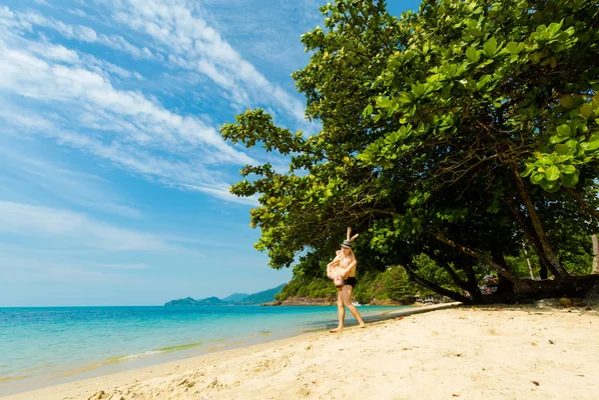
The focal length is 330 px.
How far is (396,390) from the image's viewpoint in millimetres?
2938

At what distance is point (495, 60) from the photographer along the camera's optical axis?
4965 mm

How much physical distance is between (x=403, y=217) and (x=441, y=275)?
31.4 m

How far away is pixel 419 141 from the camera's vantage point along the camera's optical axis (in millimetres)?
6738

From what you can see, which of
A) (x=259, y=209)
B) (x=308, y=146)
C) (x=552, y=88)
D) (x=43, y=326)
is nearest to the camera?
(x=552, y=88)

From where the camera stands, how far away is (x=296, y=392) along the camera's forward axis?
10.7 ft

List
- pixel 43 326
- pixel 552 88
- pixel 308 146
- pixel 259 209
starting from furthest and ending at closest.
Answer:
pixel 43 326, pixel 308 146, pixel 259 209, pixel 552 88

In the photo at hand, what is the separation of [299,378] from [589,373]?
2792 mm

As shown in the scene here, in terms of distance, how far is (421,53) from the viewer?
630cm

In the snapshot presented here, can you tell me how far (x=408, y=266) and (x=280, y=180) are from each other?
7.71 m

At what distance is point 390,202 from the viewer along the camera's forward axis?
31.2 feet

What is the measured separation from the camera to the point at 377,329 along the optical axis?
255 inches

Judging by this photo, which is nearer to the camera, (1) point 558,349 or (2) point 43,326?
(1) point 558,349

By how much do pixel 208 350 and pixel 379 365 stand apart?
861 cm

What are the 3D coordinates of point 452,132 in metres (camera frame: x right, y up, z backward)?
(3.09, 1.36, -6.57)

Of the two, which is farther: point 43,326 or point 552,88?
point 43,326

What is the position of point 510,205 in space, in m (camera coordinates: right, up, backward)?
(5.91, -0.15, -9.12)

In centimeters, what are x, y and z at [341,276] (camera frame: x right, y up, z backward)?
(99, -177, -757)

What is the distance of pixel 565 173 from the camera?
4.21m

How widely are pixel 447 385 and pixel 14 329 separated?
3978 cm

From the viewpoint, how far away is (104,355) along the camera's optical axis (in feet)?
37.4

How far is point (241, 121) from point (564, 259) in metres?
16.4

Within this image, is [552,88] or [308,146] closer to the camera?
[552,88]
